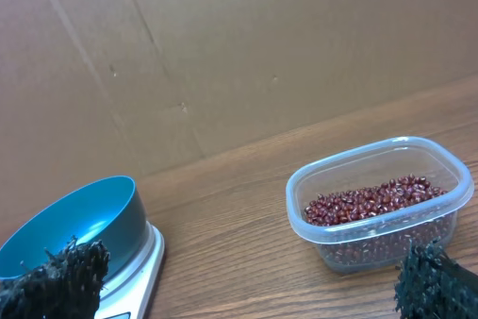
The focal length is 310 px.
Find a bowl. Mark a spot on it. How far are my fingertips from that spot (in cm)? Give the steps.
Where the fingertips would meet: pixel (256, 260), depth ≈ 9.5 cm
Bowl: pixel (360, 244), depth ≈ 26.0 cm
Forward = object depth - fingertip depth = 26.0 - 9.5 = 16.5 cm
Right of the fingertips ≈ 8.9 cm
Down from the fingertips ≈ 4.8 cm
Distance = sqrt(forward^2 + right^2 + down^2) = sqrt(16.5^2 + 8.9^2 + 4.8^2) = 19.4 cm
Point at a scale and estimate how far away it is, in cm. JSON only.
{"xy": [125, 293], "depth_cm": 33.8}
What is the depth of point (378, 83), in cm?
59.0
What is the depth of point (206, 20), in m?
0.549
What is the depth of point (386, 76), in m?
0.585
